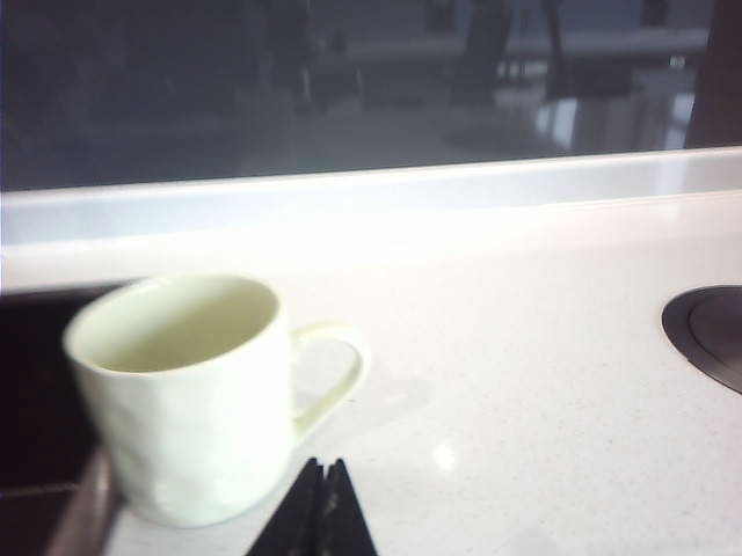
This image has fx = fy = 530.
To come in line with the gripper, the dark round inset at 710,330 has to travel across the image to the left.
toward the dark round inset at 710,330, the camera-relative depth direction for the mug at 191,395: farther
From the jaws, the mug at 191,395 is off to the left as seen in the photo.
